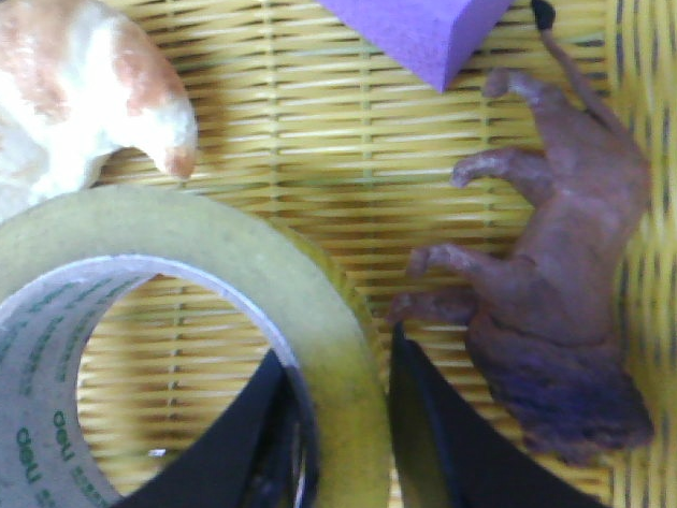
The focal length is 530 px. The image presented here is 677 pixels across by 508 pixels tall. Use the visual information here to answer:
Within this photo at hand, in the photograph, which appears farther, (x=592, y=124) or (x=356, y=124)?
(x=356, y=124)

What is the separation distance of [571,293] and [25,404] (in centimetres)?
14.5

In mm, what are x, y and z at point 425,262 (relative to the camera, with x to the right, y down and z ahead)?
(25, 2, 151)

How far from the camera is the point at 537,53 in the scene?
169 millimetres

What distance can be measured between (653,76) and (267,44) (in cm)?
12.1

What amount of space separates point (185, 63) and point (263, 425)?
0.148 m

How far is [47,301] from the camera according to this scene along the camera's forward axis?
0.397 feet

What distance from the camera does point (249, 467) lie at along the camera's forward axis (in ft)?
0.234

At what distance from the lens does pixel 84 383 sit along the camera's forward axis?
0.626 ft

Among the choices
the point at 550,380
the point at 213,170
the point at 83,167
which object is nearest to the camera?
the point at 550,380

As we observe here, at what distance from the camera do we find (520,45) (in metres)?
0.170

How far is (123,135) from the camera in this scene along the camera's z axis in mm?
159

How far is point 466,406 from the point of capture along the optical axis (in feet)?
0.283

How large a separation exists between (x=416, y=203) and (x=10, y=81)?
12.5 cm

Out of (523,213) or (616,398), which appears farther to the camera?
(523,213)

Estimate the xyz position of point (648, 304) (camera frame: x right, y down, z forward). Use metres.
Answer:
(0.088, 0.014, 0.153)

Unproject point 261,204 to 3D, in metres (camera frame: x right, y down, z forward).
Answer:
(-0.027, -0.017, 0.185)

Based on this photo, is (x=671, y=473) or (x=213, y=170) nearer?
(x=671, y=473)

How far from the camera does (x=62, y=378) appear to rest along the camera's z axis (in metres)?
0.150

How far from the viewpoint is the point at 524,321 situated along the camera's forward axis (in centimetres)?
14.4

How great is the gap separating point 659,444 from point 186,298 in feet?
0.500

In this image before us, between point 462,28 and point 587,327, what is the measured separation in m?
0.084

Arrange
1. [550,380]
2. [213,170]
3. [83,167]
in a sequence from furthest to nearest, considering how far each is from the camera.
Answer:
1. [213,170]
2. [83,167]
3. [550,380]
